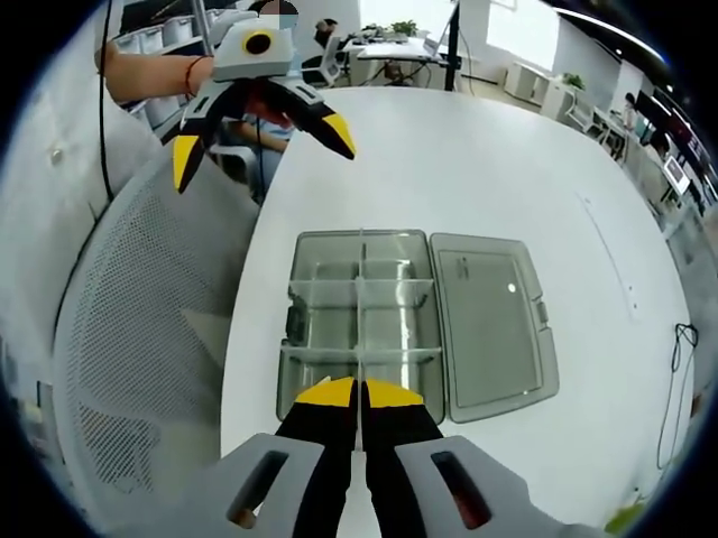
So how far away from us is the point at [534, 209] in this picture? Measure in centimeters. 27.9
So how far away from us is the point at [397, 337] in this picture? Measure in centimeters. 20.4
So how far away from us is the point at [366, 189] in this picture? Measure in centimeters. 30.0
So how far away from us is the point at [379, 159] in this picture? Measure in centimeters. 33.5
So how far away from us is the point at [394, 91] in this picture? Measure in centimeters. 51.9
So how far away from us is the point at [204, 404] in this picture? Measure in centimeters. 17.6
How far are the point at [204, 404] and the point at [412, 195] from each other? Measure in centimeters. 34.5
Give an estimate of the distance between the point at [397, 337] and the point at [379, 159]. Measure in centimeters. 26.7
